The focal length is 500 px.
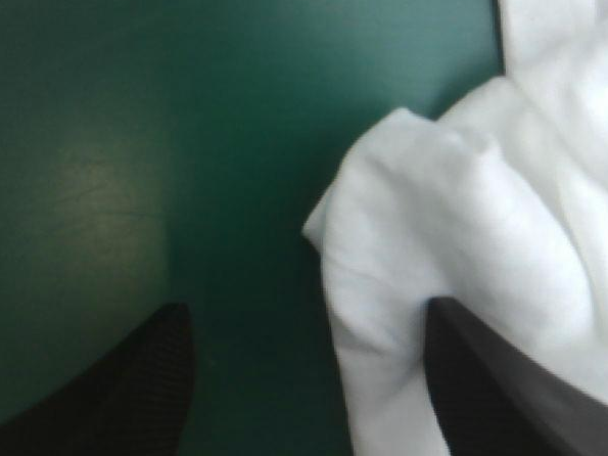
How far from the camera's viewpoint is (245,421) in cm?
14.2

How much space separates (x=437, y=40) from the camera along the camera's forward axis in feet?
0.376

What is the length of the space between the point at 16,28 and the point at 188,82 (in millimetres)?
41

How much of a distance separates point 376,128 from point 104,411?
78mm

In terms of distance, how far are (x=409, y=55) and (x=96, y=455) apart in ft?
0.323

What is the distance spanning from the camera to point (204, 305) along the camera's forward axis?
133 mm

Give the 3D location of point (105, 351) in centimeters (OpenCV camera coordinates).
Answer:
(-5.2, 3.2, 13.7)

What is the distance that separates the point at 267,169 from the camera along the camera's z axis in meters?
0.123

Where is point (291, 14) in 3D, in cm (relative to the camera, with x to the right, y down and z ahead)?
(-0.3, -4.9, 11.4)

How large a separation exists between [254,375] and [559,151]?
0.312ft

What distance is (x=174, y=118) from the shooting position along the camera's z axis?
0.394 ft

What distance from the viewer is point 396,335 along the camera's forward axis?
12.1 centimetres

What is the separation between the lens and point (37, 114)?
12.1 centimetres

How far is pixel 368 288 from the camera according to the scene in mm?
118

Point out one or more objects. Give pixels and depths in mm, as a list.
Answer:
- T-shirt (473, 219): 108 mm
